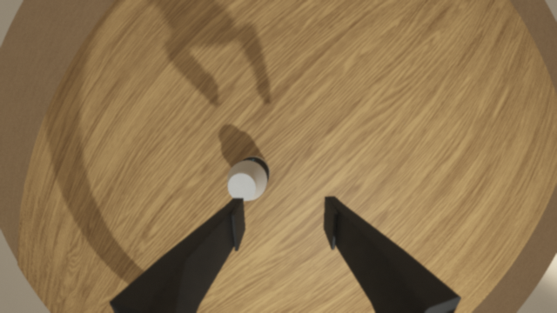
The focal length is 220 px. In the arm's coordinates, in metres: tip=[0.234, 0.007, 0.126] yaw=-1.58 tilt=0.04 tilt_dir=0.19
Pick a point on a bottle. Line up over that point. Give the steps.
Bottle: at (248, 178)
Spot straight below the gripper: (284, 170)
Offset right in the image ≈ -0.037 m
Offset up in the image ≈ 0.008 m (measured in the arm's xy plane; from this camera angle, the point appears below the landing spot)
Image right, in the arm's axes = (cos(yaw), sin(yaw)) = (cos(-1.58), sin(-1.58)) = (-0.009, -1.000)
Image up, in the arm's axes = (-sin(yaw), cos(yaw)) = (1.000, -0.009)
Move = offset right × image right + offset up × image up = -0.037 × (-0.009, -1.000) + 0.008 × (1.000, -0.009) = (0.008, 0.037) m
Target = tip + move = (0.234, 0.007) + (0.008, 0.037) = (0.242, 0.044) m
Distance to move = √(0.008² + 0.037²) = 0.038 m
Lined up to begin with (within 0.02 m)? 0.038 ≥ 0.02, so no
